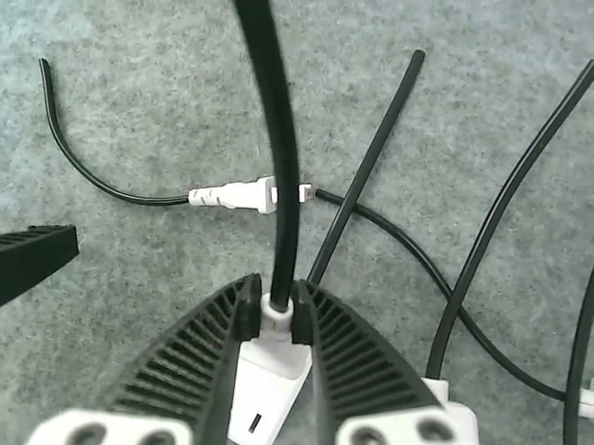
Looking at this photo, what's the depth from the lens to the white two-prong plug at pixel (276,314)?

12.6cm

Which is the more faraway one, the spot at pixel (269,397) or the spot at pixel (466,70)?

the spot at pixel (466,70)

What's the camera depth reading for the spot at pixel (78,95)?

21.7cm

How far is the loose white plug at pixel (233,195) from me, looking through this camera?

17.9cm

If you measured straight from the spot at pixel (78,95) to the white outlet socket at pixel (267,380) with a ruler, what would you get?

16.9cm

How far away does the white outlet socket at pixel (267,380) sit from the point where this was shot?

16.9cm

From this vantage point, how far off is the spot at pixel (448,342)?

17.1cm

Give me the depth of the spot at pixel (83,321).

19.0cm

